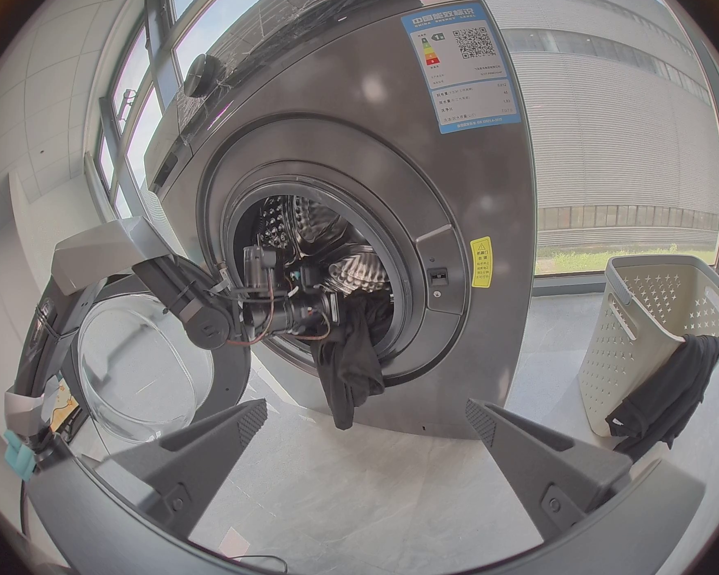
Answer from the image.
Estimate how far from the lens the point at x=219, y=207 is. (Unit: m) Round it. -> About 0.28 meters
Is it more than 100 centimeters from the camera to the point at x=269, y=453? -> No
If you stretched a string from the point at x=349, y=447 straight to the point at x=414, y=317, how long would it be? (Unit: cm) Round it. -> About 48 centimeters
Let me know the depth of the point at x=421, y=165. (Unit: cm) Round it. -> About 17 centimeters
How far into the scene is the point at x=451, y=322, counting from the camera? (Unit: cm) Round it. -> About 25 centimeters
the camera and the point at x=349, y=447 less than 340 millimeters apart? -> No
